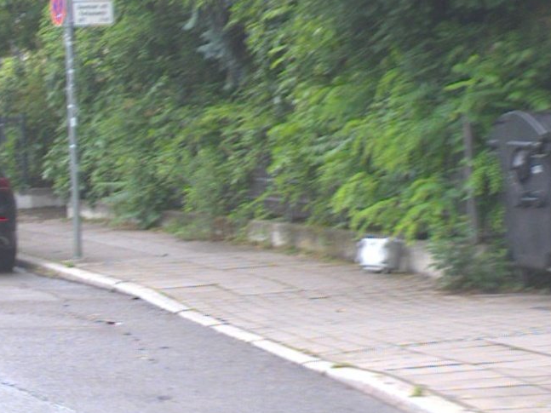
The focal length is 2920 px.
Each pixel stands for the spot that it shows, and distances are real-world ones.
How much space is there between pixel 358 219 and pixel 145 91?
11.3 meters

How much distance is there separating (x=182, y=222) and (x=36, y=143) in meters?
8.84

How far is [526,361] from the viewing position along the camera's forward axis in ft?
60.7

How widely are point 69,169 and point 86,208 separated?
11.7 feet

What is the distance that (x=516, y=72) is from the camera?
78.1ft

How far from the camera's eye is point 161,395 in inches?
699

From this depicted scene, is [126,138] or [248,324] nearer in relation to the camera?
[248,324]

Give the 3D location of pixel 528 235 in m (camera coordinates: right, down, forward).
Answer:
(2.02, 0.23, 23.27)

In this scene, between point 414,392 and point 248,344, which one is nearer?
point 414,392

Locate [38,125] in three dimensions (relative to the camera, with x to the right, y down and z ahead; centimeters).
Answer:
(-390, -132, 4813)

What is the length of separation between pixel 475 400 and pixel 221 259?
1616 cm

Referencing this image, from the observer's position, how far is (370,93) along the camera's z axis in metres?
27.9

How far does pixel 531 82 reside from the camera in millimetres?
23734

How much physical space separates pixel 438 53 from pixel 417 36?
0.31 m

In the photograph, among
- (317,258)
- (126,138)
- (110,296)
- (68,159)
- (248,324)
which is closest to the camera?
(248,324)

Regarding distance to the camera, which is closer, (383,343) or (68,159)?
(383,343)

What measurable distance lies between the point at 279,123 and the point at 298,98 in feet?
5.20

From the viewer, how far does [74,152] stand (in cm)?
4285

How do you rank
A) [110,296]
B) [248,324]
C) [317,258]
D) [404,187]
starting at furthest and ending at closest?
[317,258] > [110,296] > [404,187] > [248,324]

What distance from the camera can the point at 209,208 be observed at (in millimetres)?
33990

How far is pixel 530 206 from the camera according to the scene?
22.9 meters

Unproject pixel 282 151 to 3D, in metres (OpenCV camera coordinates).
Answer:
(0.07, -0.58, 30.57)

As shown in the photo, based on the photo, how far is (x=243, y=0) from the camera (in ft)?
98.6
